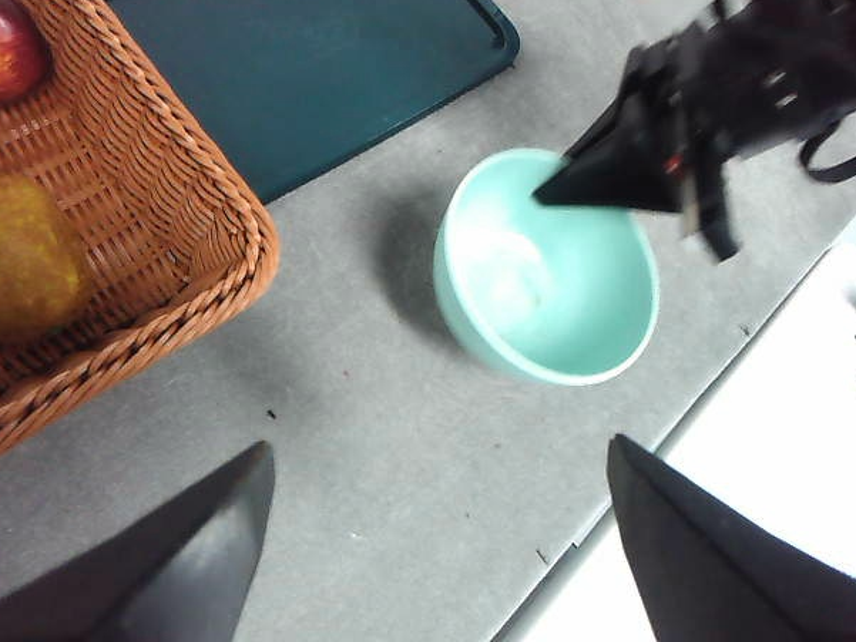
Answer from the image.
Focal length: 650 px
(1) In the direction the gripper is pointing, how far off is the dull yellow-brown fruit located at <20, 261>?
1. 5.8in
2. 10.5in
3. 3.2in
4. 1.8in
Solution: 1. 5.8in
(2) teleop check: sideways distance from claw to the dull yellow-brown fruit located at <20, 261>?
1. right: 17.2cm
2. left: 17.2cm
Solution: 2. left: 17.2cm
